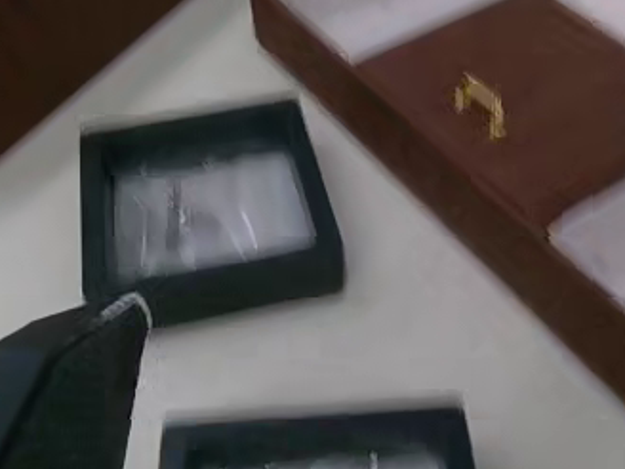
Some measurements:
Q1. Is the small square black-framed display case at <300, 265> small enough across to fit a 10cm opening?
A1. Yes

Q2. Report the depth value at the gold clasp at <469, 90>. [cm] Number only.
A2. 22.1

